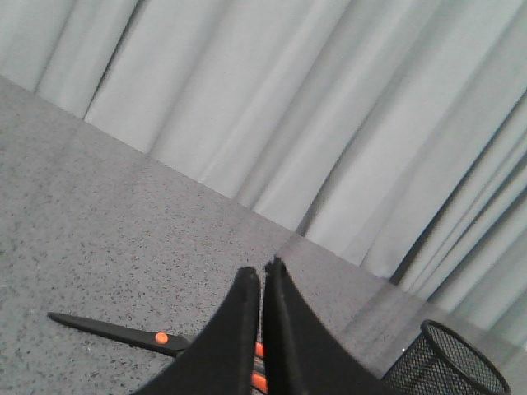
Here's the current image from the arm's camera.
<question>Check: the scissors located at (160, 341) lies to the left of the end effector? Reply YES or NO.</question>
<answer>YES</answer>
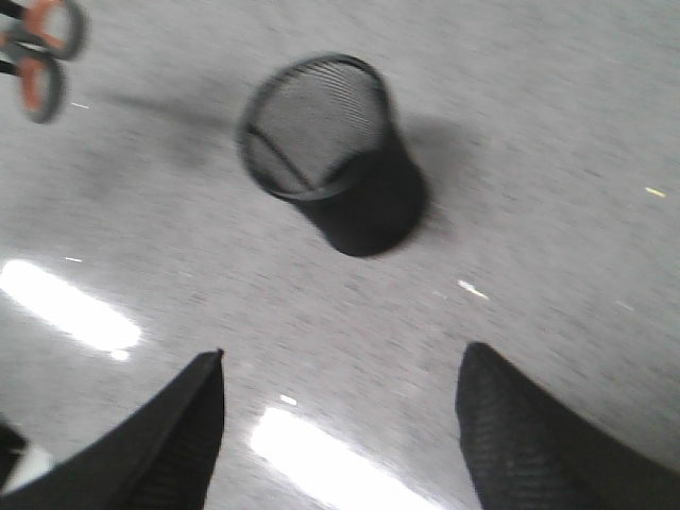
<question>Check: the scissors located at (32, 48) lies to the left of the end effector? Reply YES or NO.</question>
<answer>YES</answer>
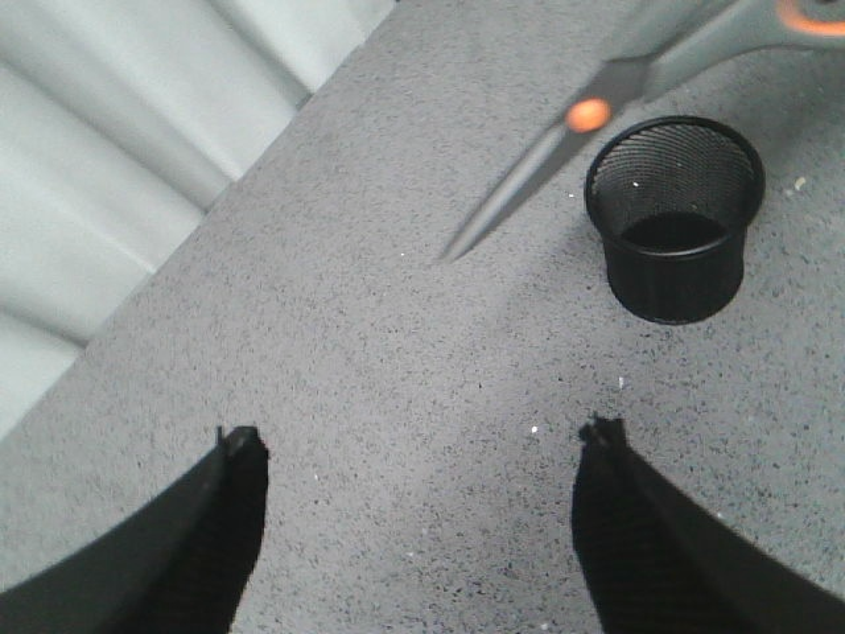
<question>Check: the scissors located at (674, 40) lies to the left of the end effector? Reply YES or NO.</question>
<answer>NO</answer>
